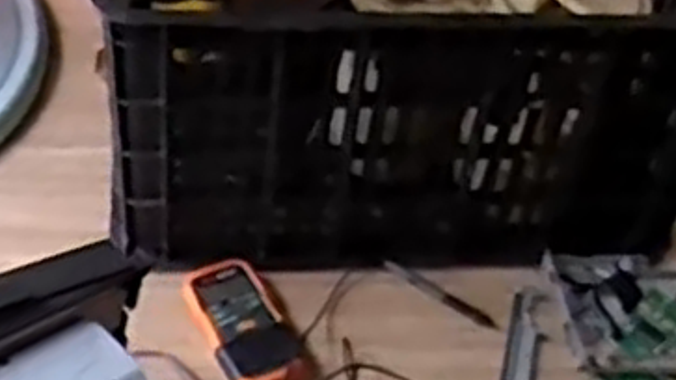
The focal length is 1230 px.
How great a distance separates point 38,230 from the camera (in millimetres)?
1050

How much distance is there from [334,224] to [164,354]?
0.575ft

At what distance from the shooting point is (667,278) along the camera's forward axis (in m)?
1.086

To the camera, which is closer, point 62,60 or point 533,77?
point 533,77

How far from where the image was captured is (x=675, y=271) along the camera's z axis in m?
1.095

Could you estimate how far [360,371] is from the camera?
98.7 centimetres

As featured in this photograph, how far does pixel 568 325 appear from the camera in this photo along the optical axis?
1.025 m

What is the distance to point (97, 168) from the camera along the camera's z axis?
1.070 m

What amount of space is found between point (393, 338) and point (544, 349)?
0.125 metres

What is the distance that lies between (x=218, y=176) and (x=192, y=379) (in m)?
0.163

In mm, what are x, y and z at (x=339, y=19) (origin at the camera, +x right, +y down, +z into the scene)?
(1, -114, 822)

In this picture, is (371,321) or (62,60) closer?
(371,321)

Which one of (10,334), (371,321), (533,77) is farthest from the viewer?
(371,321)

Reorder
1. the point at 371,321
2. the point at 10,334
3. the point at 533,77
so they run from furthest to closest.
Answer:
the point at 371,321 → the point at 533,77 → the point at 10,334

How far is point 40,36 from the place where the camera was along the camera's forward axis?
1.152m

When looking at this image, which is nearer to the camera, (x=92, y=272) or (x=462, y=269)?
(x=92, y=272)

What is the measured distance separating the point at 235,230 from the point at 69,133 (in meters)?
0.188

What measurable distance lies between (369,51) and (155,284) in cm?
28.7

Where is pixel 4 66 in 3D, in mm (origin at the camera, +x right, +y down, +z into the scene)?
(-300, -111, 1097)

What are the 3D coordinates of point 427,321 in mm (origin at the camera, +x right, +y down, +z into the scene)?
(74, 109, 1033)

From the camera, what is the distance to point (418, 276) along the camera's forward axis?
1057mm

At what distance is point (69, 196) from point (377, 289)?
0.276 meters

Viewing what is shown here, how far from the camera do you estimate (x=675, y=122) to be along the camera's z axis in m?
0.990
